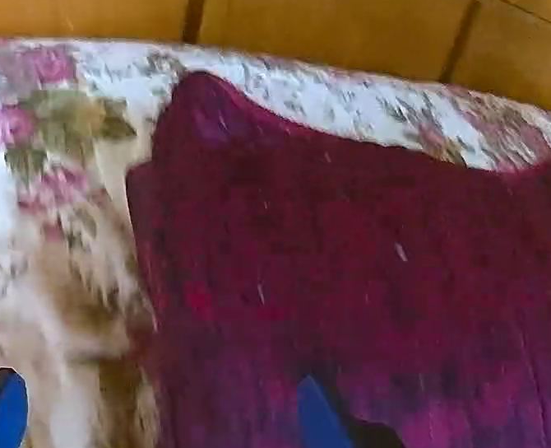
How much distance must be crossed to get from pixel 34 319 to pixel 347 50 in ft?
1.814

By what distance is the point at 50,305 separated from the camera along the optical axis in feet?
0.782

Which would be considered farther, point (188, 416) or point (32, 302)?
point (32, 302)

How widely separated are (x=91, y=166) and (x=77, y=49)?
0.658ft

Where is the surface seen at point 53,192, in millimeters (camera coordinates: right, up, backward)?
(-142, 22, -304)

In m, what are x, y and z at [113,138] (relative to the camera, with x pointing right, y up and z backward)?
(-0.118, 0.064, -0.354)

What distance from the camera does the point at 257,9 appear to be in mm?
576

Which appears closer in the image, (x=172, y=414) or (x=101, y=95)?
(x=172, y=414)

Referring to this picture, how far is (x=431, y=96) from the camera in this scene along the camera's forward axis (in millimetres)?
589

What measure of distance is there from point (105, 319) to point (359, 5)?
533 millimetres

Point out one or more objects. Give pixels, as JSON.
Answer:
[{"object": "dark red patterned garment", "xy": [412, 326]}]

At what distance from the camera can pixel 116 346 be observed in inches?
9.15

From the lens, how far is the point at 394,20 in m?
0.639

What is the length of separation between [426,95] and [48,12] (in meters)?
0.452

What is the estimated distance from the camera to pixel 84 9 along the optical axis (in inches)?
20.09

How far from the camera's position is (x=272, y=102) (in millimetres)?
447

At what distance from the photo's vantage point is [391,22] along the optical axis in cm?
64.1

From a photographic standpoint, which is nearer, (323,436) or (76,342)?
(323,436)
